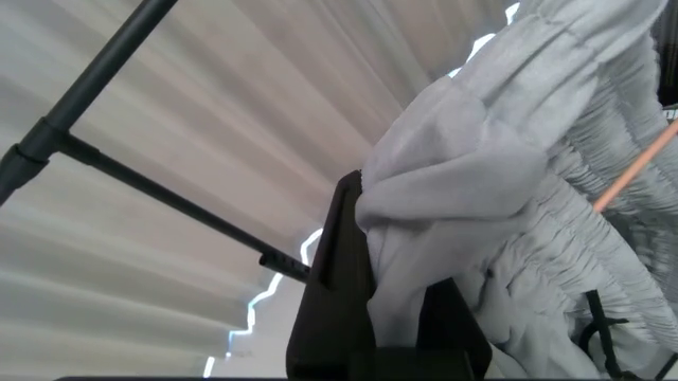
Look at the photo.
The depth at pixel [302, 89] is 4 feet.
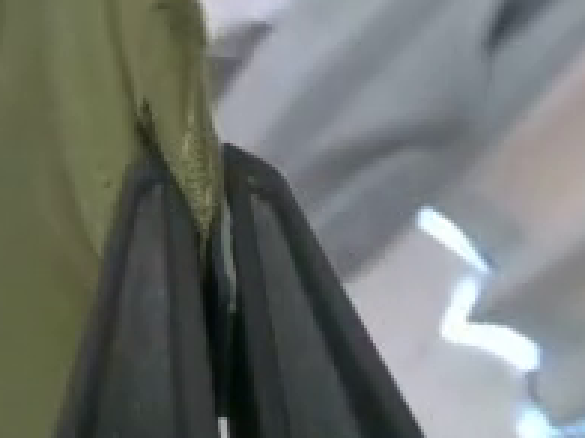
The depth at pixel [264, 37] is 2 feet.
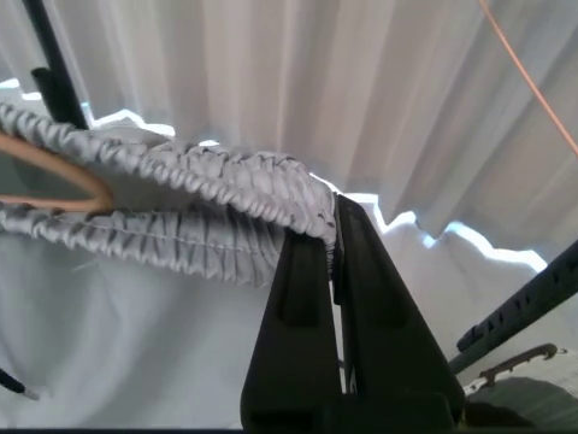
The depth at pixel [547, 189] is 4 feet.
